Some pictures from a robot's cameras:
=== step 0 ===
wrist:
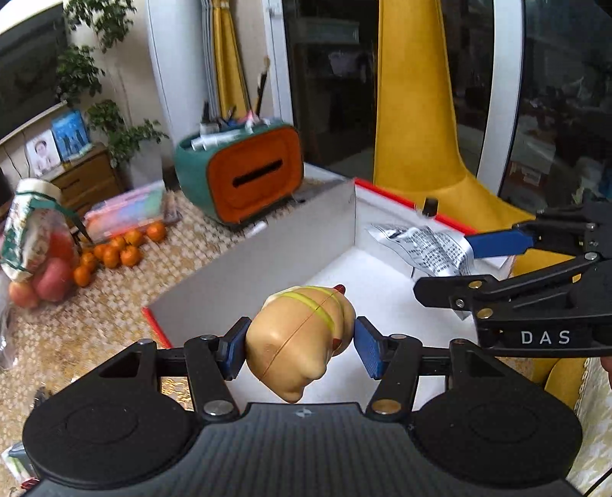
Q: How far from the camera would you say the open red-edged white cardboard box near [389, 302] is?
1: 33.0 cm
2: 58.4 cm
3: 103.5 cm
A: 1
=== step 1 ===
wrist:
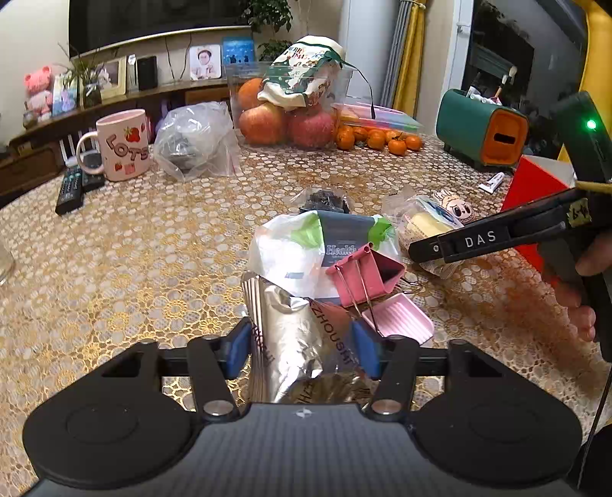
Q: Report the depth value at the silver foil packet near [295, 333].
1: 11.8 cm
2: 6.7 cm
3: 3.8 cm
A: 1
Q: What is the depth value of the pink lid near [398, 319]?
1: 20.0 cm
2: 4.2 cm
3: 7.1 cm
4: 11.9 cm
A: 1
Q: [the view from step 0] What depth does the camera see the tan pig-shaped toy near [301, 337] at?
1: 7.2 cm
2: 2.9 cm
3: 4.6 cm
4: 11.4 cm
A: 4
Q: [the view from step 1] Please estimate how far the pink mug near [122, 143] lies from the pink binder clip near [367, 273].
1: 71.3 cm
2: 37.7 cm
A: 2
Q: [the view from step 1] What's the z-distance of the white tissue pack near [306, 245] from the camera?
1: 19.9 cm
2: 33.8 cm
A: 1
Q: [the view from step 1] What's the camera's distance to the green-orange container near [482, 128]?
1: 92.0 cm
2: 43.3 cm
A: 2
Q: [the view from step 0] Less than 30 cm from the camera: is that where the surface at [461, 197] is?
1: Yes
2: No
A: 2
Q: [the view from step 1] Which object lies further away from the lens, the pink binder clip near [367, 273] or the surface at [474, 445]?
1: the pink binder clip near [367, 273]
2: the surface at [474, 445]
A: 1
